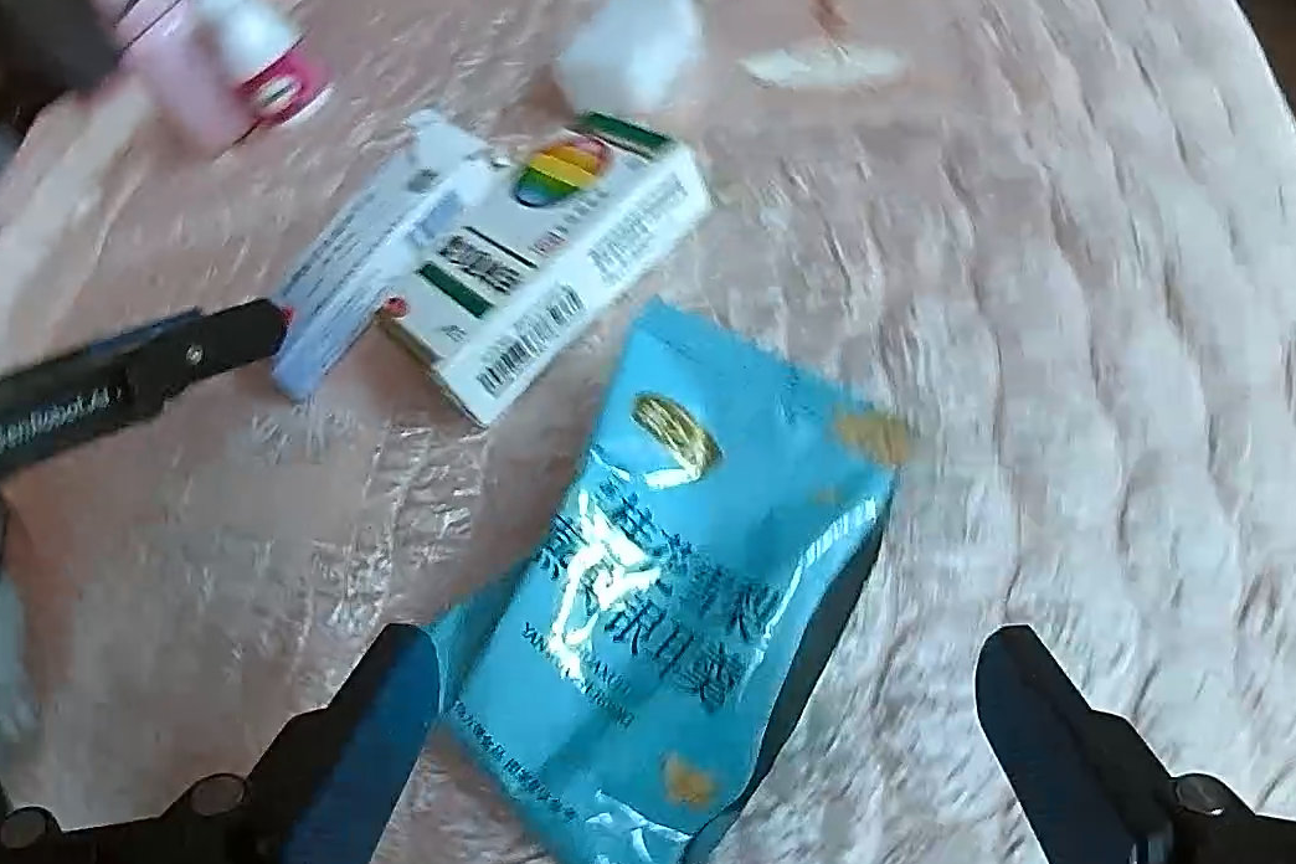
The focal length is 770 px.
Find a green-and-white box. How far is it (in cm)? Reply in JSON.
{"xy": [596, 209], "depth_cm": 21.5}
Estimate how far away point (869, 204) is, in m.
0.225
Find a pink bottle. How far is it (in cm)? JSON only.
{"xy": [147, 1], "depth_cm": 33.3}
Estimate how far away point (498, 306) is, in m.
0.205
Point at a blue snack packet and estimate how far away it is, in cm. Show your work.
Position in the image: (630, 679)
Opposite edges: (550, 528), (806, 698)
Apparent size = sqrt((806 - 550)**2 + (698 - 528)**2) = 307 px
Physical size ~ 6.5 cm
Distance from the camera = focal length * physical size / apparent size = 770 * 6.5 / 307 = 16.3 cm
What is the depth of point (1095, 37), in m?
0.244
